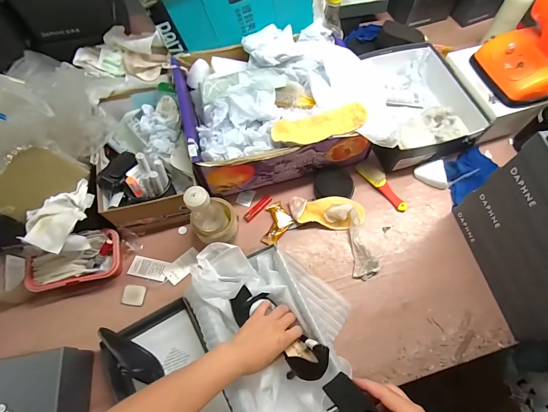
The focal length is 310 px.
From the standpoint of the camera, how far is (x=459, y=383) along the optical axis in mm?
975

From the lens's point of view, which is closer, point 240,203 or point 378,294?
point 378,294

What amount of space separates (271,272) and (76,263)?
1.241 feet

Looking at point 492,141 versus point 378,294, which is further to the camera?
point 492,141

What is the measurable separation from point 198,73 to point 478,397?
49.24 inches

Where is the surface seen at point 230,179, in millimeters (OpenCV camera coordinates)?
(-90, -56, 668)

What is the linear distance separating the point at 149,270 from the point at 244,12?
58.9 cm

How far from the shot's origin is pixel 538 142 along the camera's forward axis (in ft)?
1.453

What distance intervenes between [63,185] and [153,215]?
0.182 meters

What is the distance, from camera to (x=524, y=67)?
0.659 m

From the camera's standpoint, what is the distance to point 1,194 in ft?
1.998

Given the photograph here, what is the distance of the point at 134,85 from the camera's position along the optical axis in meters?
0.734

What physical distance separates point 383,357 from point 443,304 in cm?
17.4

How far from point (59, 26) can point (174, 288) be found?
675 mm

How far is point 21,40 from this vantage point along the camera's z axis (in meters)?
0.761

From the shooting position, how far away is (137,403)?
340 millimetres

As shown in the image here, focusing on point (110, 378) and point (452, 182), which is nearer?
point (110, 378)

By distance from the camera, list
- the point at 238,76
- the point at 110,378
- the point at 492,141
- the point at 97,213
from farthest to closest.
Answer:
the point at 492,141
the point at 238,76
the point at 97,213
the point at 110,378

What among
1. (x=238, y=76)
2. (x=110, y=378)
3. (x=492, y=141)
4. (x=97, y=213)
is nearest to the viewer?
(x=110, y=378)

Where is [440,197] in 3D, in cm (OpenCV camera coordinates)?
(40.4, -2.0, 71.2)

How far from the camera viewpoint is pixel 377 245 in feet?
2.192

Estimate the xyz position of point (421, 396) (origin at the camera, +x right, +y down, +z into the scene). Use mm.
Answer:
(552, 713, 1072)

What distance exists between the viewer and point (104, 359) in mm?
564
